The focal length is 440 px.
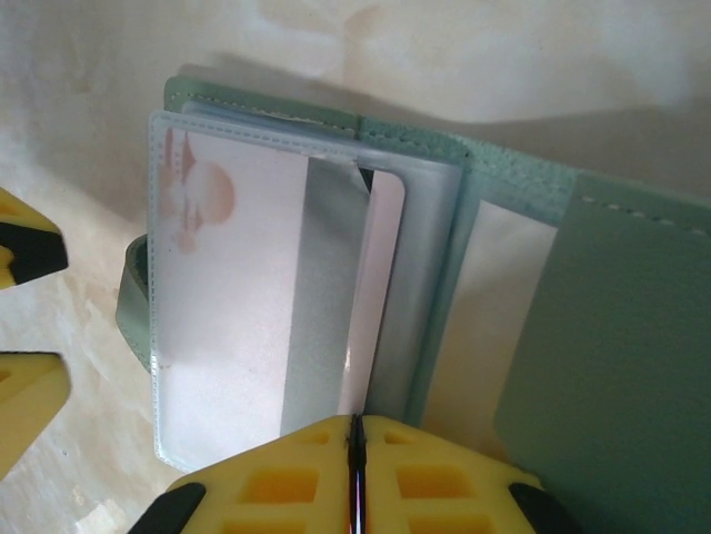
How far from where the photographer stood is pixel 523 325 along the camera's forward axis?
7.2 cm

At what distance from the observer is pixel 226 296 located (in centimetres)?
9.5

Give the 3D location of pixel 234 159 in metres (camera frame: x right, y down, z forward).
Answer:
(-0.024, -0.022, 0.085)

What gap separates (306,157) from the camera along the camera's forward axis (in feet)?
0.260

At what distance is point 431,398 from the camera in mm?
88

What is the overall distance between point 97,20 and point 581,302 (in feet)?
0.475

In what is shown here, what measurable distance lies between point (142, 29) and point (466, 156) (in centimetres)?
9.6

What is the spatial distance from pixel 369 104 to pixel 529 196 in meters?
0.035

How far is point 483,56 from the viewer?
0.233 ft

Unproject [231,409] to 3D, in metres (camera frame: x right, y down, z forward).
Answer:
(-0.029, 0.033, 0.103)

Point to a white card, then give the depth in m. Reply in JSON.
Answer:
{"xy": [244, 300], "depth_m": 0.093}

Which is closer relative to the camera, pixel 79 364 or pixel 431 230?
pixel 431 230

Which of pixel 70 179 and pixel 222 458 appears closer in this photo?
pixel 222 458

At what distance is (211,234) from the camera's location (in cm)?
9.2

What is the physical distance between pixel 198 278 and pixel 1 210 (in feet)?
0.213

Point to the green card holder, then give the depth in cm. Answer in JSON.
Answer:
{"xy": [606, 334], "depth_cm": 6.0}

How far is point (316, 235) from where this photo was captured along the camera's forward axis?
0.082m

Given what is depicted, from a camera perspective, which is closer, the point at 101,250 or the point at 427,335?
the point at 427,335

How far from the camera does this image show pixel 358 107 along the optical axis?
0.085 meters
